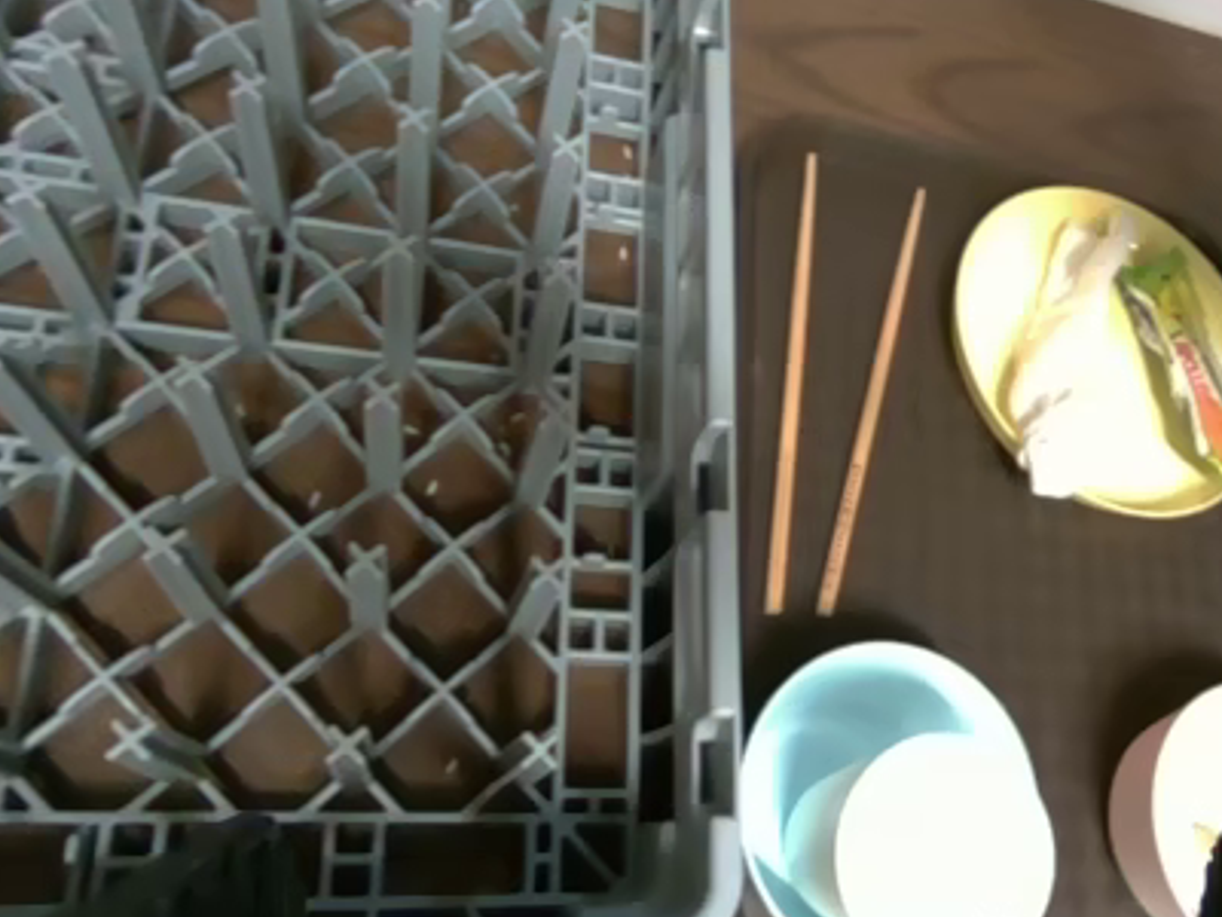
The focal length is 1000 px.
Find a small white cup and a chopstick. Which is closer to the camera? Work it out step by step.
Small white cup: pixel (918, 829), depth ≈ 31.7 cm
Chopstick: pixel (902, 273), depth ≈ 49.4 cm
Compare the depths: 31.7 < 49.4
Closer to the camera: small white cup
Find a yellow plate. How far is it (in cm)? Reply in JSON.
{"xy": [1147, 487], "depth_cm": 49.8}
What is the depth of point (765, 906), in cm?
38.0
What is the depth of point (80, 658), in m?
0.33
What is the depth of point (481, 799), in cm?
34.8
